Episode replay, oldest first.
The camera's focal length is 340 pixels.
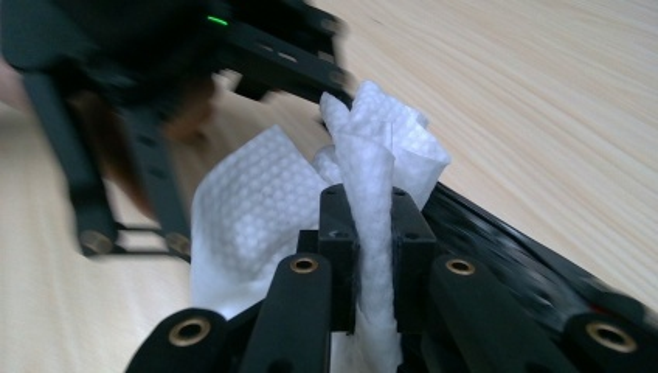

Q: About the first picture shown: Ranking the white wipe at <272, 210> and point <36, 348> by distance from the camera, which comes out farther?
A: Point <36, 348>.
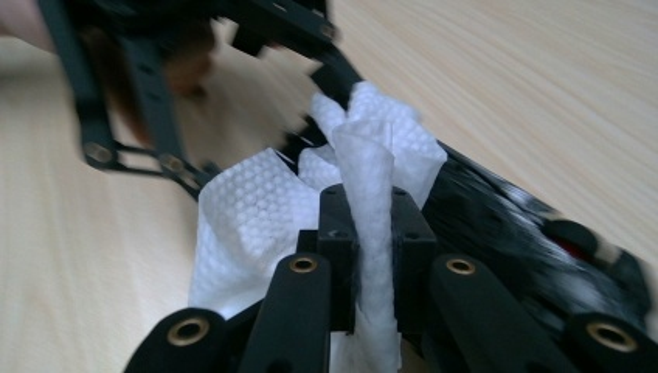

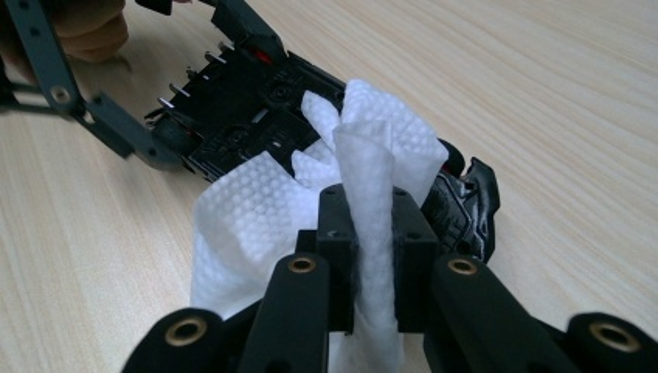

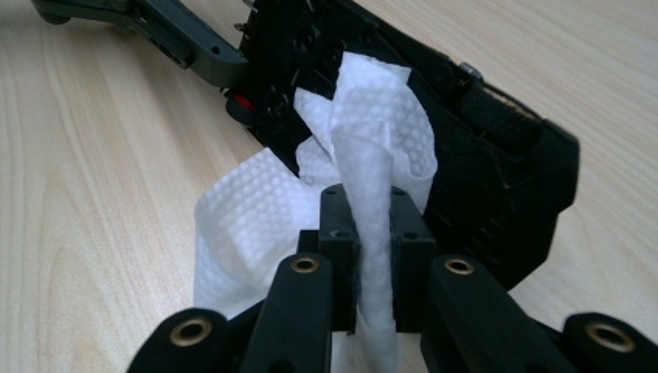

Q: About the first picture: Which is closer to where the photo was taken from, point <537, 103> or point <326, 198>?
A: Point <326, 198>.
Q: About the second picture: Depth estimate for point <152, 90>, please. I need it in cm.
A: 11.1 cm.
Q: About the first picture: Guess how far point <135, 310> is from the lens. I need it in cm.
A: 14.1 cm.
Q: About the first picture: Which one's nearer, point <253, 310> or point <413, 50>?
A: Point <253, 310>.
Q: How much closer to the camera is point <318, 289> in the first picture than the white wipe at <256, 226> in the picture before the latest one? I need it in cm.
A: 3.5 cm.
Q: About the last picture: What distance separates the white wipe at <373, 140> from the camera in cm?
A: 8.9 cm.
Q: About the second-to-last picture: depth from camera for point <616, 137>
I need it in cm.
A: 16.5 cm.
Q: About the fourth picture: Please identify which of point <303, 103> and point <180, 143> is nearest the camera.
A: Point <303, 103>.
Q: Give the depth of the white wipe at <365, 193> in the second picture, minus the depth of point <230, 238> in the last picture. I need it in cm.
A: -2.2 cm.
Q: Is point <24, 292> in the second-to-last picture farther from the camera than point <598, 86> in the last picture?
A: No.
